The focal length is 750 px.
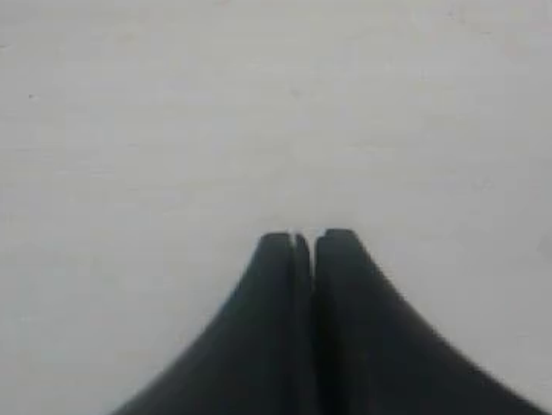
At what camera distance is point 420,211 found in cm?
38.6

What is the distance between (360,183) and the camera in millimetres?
402

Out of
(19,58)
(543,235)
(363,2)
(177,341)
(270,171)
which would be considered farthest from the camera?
(363,2)

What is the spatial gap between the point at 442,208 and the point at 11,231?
0.707 ft

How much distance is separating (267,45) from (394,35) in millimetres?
90

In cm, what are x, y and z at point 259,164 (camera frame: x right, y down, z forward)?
(-0.9, -2.4, 41.3)

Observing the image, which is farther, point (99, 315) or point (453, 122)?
point (453, 122)

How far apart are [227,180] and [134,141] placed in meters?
0.064

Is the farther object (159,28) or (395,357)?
(159,28)

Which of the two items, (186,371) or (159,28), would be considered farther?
(159,28)

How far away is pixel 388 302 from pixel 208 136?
347 millimetres

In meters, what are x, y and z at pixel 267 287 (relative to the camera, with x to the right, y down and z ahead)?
(-0.001, 0.010, 0.097)

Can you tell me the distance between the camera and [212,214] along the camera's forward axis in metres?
0.384

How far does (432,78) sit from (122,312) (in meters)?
0.252

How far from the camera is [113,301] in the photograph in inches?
13.53

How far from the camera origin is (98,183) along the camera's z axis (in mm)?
401

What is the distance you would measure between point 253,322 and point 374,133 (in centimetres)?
35.5

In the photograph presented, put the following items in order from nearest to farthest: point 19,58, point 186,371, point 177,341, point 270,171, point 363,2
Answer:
point 186,371 → point 177,341 → point 270,171 → point 19,58 → point 363,2

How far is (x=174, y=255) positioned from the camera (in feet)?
1.192

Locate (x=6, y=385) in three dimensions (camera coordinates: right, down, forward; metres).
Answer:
(-0.106, 0.069, 0.314)

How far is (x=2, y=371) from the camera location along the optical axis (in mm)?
318

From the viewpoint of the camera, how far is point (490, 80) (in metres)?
0.476

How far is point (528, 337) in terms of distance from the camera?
0.328m
